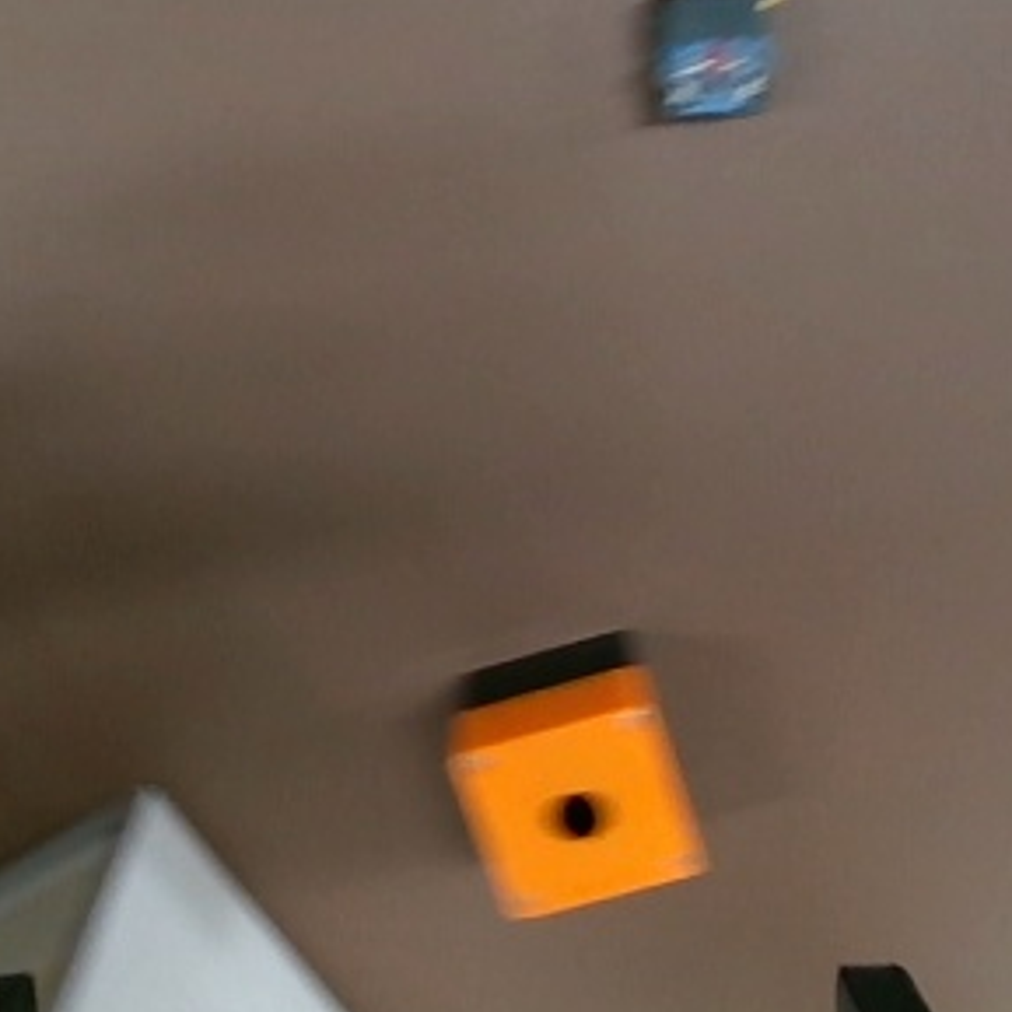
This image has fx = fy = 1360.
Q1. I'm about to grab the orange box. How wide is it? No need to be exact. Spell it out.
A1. eighty millimetres

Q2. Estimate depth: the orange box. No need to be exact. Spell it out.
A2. four hundred ninety-eight millimetres

